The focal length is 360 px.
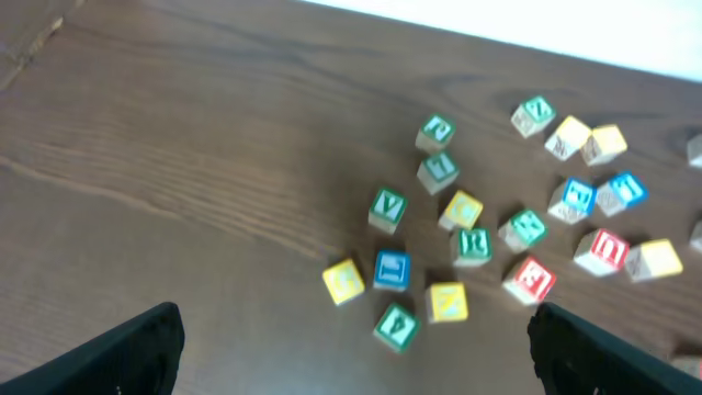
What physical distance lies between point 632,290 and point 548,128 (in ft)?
0.645

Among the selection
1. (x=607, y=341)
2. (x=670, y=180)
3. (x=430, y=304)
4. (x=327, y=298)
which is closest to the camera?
(x=607, y=341)

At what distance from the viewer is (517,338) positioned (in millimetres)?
336

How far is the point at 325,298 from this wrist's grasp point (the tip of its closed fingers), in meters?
0.263

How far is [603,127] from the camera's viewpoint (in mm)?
394

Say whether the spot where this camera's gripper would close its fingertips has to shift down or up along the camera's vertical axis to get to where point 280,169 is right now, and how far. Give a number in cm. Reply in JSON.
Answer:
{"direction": "up", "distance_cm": 6.6}

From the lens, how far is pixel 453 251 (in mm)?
359

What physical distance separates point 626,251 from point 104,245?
523 millimetres

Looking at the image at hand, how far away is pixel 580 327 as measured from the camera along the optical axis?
0.076m

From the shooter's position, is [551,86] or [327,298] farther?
[551,86]

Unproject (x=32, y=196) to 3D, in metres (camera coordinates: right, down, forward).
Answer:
(-0.355, -0.001, 0.389)

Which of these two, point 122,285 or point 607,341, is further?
point 122,285

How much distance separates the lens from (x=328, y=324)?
34.0 centimetres

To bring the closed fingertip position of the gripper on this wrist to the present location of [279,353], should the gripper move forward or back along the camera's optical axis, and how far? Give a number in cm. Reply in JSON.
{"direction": "forward", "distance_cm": 23.4}

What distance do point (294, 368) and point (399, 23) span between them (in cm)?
45.1

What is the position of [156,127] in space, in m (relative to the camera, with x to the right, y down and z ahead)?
(-0.237, -0.085, 0.426)

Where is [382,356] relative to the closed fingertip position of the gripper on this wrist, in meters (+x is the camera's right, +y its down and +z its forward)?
(0.027, 0.112, 0.234)

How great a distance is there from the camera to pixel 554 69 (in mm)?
466

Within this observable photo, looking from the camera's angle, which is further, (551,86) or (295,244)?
(551,86)

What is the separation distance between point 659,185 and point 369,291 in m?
0.352

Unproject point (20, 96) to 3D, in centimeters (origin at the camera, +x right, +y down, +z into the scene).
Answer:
(-41.9, -12.8, 44.3)

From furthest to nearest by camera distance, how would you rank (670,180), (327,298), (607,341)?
(670,180), (327,298), (607,341)

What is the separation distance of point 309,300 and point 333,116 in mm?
217

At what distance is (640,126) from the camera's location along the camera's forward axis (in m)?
0.432

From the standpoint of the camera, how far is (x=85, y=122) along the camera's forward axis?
428mm

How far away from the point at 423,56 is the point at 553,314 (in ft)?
1.466

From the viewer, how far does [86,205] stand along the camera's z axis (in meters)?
0.385
